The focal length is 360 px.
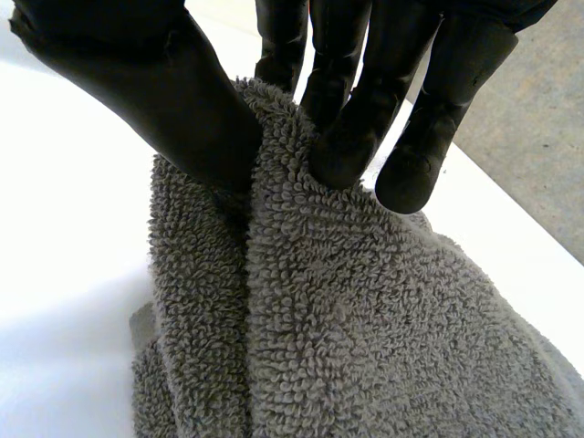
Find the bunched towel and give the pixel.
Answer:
(365, 328)

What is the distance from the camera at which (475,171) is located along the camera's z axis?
676mm

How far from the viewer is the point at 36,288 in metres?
0.200

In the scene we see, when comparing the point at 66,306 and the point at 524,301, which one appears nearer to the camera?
the point at 66,306

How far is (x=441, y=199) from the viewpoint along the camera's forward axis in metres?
0.500

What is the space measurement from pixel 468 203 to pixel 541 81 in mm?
295

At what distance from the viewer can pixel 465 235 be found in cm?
45.4

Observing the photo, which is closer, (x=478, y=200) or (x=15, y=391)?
(x=15, y=391)

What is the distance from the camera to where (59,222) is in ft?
0.764

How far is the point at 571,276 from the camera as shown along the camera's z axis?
1.679ft

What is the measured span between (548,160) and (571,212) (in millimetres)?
96

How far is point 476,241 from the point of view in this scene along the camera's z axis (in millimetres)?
455

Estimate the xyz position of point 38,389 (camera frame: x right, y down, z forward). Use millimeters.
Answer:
(-120, 83, 170)

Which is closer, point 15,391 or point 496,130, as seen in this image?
point 15,391

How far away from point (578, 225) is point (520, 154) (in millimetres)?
156

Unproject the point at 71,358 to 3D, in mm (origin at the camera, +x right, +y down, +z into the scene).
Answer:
(-112, 73, 183)

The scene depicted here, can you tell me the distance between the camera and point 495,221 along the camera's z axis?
1.749 ft

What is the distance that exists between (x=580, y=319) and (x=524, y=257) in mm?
94
